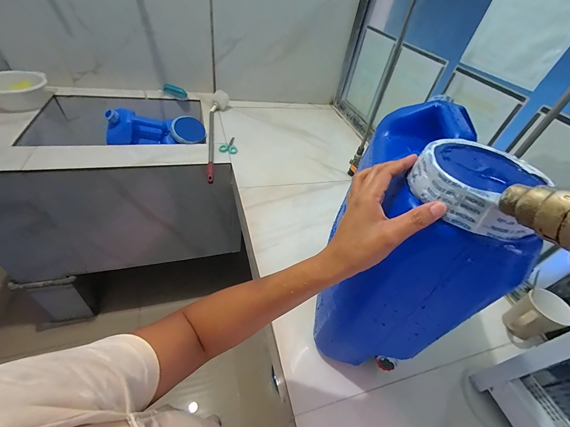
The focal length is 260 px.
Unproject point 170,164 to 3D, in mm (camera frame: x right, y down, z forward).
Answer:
(-374, -159, 851)

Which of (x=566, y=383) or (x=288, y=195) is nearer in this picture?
(x=566, y=383)

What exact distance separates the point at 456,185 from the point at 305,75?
51.02 inches

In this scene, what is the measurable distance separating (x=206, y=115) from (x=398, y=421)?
3.821 feet

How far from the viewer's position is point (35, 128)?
37.16 inches

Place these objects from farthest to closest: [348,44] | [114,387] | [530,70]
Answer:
1. [348,44]
2. [530,70]
3. [114,387]

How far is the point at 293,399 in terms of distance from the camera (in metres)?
0.446

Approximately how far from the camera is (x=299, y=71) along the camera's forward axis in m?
1.317

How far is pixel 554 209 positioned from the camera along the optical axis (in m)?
0.155

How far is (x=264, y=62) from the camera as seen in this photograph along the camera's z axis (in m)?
1.268

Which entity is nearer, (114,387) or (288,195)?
(114,387)

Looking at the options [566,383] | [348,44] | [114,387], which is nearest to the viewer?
[114,387]

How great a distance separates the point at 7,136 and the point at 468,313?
1.201 m

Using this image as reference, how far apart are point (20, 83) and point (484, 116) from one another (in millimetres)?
1388

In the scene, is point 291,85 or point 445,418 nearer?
point 445,418

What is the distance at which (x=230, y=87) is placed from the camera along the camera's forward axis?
50.50 inches

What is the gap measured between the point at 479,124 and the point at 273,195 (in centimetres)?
58.8

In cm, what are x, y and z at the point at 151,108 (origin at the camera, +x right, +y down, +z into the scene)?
(-59.3, -46.6, 115.8)

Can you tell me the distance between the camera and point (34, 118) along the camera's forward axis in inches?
35.26

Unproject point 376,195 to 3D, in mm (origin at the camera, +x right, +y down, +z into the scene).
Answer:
(91, -18, 261)

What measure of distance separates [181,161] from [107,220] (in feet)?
1.096

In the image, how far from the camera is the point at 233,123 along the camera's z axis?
109.6 centimetres

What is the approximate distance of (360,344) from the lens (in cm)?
41.8
